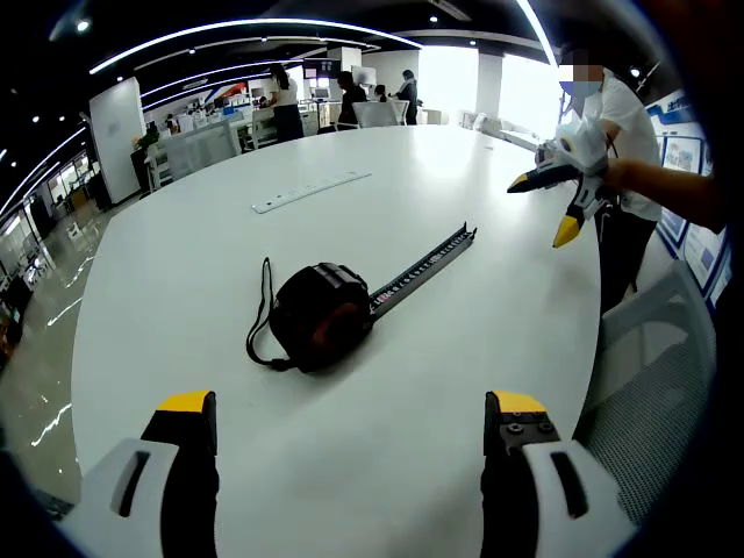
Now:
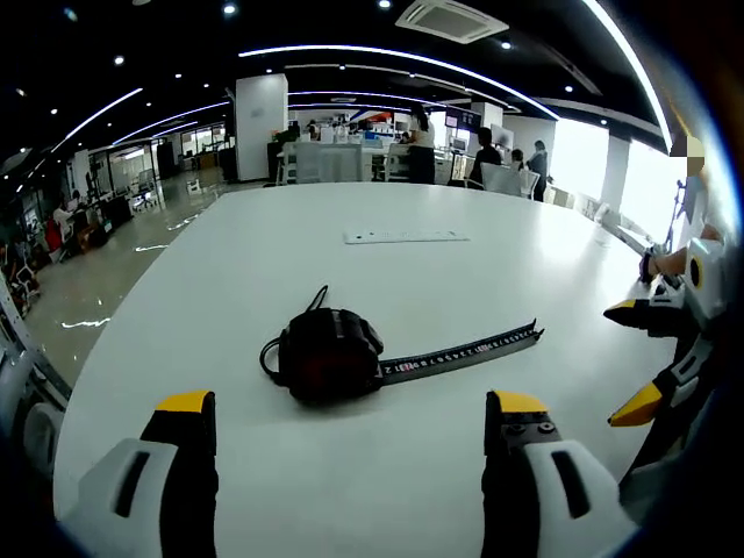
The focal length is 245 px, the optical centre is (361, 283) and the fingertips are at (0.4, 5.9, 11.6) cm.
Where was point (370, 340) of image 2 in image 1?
[359, 279]
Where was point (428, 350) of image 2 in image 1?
[393, 276]
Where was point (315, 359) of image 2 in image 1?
[322, 319]
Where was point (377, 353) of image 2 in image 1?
[367, 291]
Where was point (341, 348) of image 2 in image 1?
[341, 297]
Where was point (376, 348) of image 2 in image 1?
[364, 286]
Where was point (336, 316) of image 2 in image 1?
[320, 270]
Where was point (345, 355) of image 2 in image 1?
[346, 302]
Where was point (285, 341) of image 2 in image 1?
[281, 316]
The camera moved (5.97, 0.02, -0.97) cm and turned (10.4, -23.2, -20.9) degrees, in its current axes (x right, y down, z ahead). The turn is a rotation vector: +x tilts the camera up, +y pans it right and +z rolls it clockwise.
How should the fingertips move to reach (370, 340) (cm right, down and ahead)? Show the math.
Match in image 1: (359, 279)
Lens distortion: small
With the camera's turn undone = (359, 279) rotated by (-10.4, 23.2, 20.9) degrees = (455, 344)
Shift in x = 455 − 370 = 85 px
Pixels from centre = 455 − 361 = 94 px
Depth = (focal length × move right − pixels from centre × move ahead) / shift = (245 × 5.97 − 94 × (-0.97)) / 85 = (1462.65 − (-91.18)) / 85 = 1553.83 / 85 = 18.3 cm
Right of the camera = (x − centre x) × depth / focal length = (370 − 361) × 18.3 / 245 = 0.7 cm
Down from the camera = (y − centre y) × depth / focal length = (340 − 283) × 18.3 / 245 = 4.3 cm
Offset = (right, down, depth) − fingertips = (0.7, 4.3, 18.3) − (0.4, 5.9, 11.6) = (0.3, -1.6, 6.7) cm
Between the fingers? no
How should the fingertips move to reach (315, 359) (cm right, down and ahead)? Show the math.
Match in image 1: (322, 319)
Lens distortion: small
With the camera's turn undone = (322, 319) rotated by (-10.4, 23.2, 20.9) degrees = (402, 367)
Shift in x = 402 − 315 = 87 px
Pixels from centre = 402 − 361 = 41 px
Depth = (focal length × move right − pixels from centre × move ahead) / shift = (245 × 5.97 − 41 × (-0.97)) / 87 = (1462.65 − (-39.77)) / 87 = 1502.42 / 87 = 17.3 cm
Right of the camera ≈ -3.4 cm
Down from the camera ≈ 5.6 cm
Offset = (right, down, depth) − fingertips = (-3.4, 5.6, 17.3) − (0.4, 5.9, 11.6) = (-3.8, -0.3, 5.7) cm
Between the fingers? no
